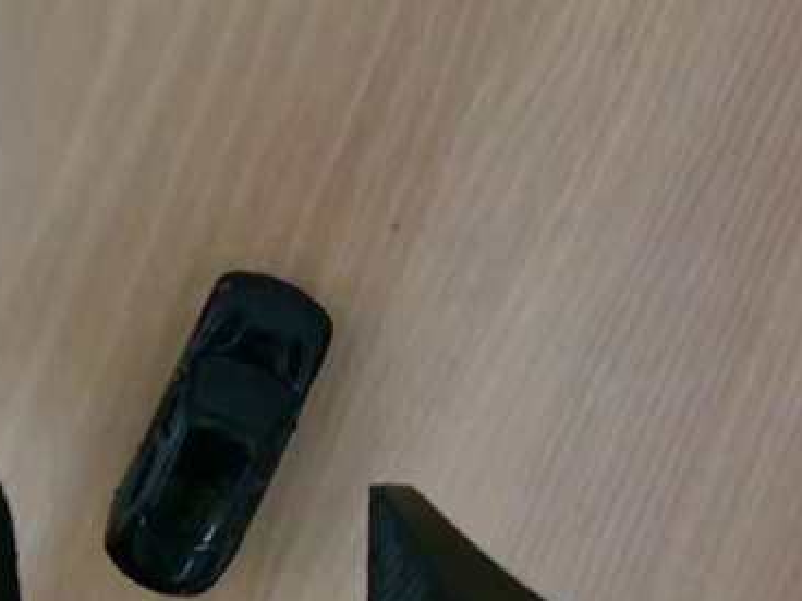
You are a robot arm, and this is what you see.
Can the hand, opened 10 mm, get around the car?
no
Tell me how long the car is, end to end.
74 mm
